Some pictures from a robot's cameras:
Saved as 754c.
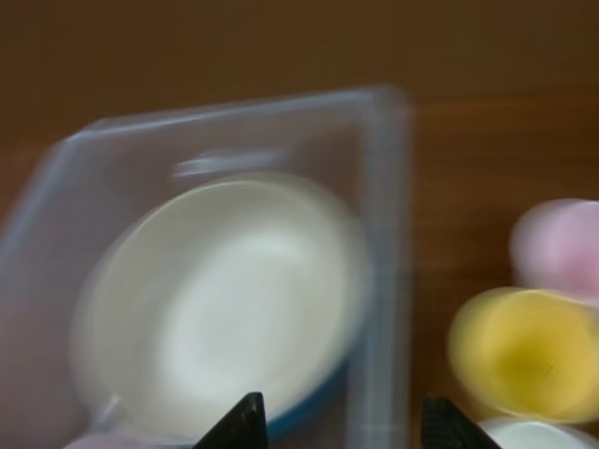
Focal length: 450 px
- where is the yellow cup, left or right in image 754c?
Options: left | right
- right
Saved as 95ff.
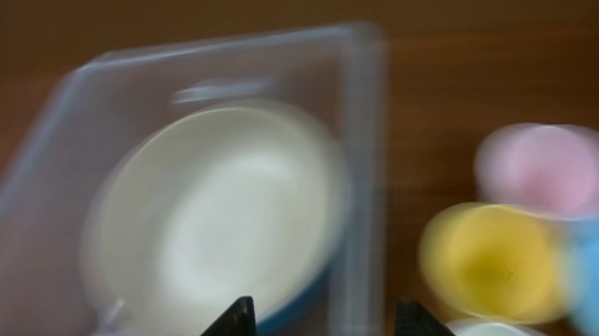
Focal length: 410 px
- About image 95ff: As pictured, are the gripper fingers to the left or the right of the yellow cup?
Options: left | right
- left
